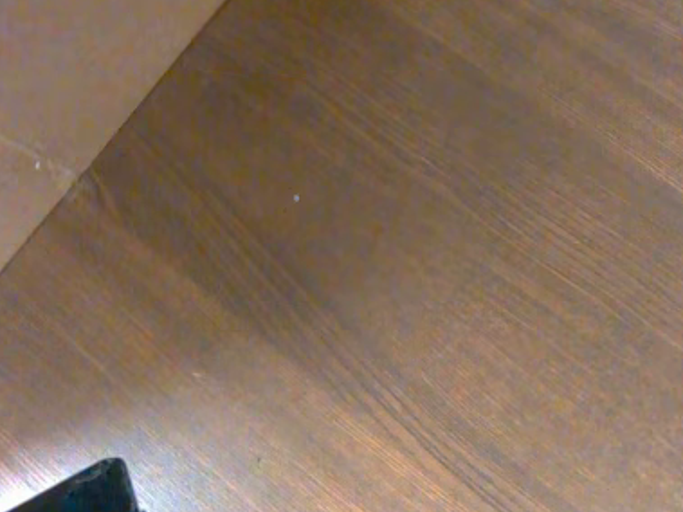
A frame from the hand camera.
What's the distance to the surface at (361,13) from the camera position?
20.1 in

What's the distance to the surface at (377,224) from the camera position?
18.2 in

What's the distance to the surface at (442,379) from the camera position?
16.6 in

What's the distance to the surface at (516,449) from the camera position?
15.7 in

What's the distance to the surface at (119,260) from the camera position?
19.9 in

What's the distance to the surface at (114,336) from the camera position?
19.3 in

